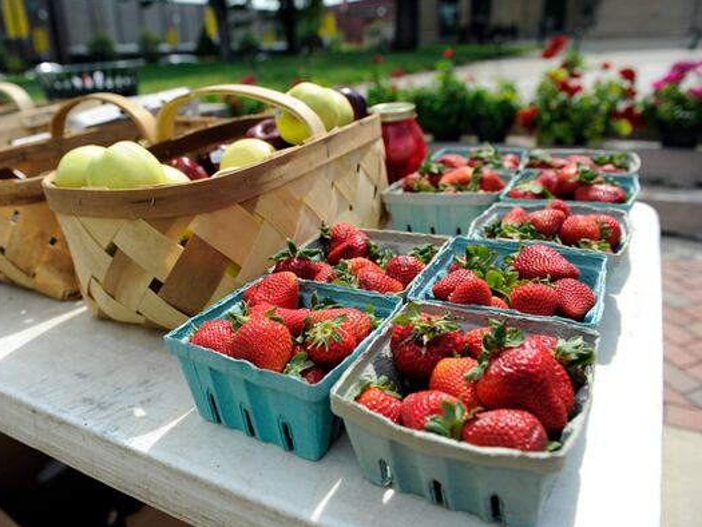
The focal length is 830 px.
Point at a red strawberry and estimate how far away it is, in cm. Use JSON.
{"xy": [524, 385], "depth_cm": 50.7}
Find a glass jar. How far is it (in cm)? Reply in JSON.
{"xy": [400, 138], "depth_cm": 102.5}
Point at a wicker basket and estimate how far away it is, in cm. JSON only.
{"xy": [215, 216], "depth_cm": 69.0}
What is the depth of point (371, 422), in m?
0.51
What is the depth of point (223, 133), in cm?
99.4
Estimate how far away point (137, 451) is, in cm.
60.8
